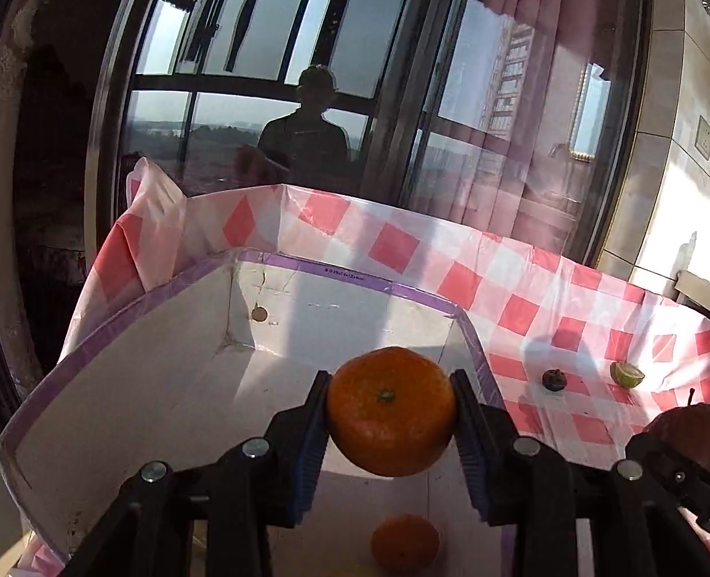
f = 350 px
Q1. Estimate the camera's range to pixel <682, 274>. Give it in centimetres. Tell me briefly.
A1. The camera is 60.1 centimeters from pixel <682, 274>.

Q2. What's farther from the viewpoint: pixel <674, 307> or pixel <621, 75>? Tell me briefly.
A2. Pixel <621, 75>, it's more distant.

Q3. Say whether pixel <139, 121> is located less than 100 centimeters from the camera that shot this.
A3. yes

Q4. Give me the range from the camera to pixel <582, 392>. Give it in centimetres. Tell me briefly.
A4. Its depth is about 44.1 centimeters.

Q5. How far into the scene is pixel <110, 282>, counting from the camera? Give it in centimetres. Tell me briefly.
A5. Pixel <110, 282> sits about 20.8 centimeters away.

Q6. Length of the straight line joining pixel <139, 121> and pixel <582, 392>? Give it in centimetres. Tell me briefly.
A6. I'd say 89.9 centimeters.

Q7. does pixel <108, 211> sit further than 30 centimeters away from the lens
A7. yes

